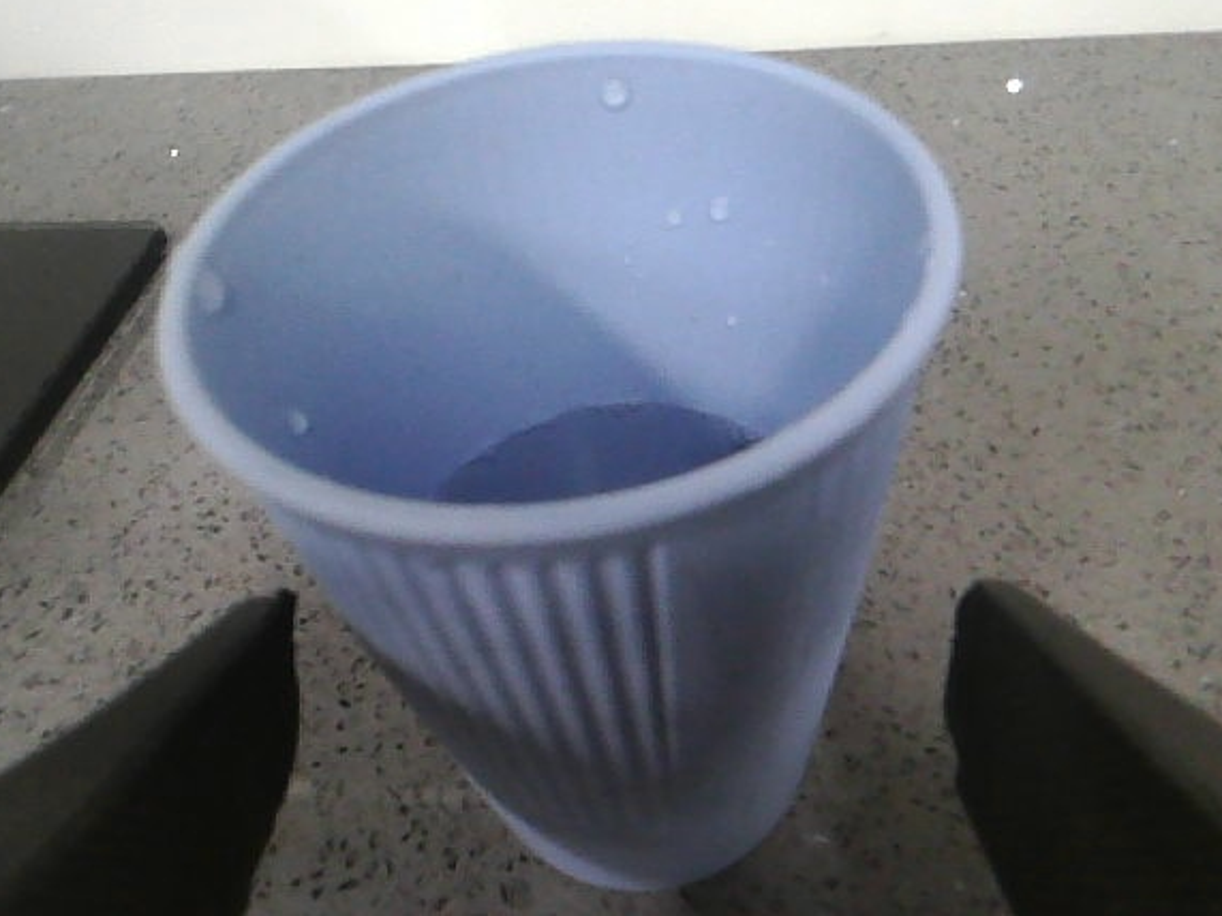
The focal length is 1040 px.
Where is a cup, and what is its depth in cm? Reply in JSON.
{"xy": [617, 232], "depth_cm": 15.2}
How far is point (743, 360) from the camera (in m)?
0.154
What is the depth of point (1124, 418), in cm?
22.4
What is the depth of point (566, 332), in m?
0.162
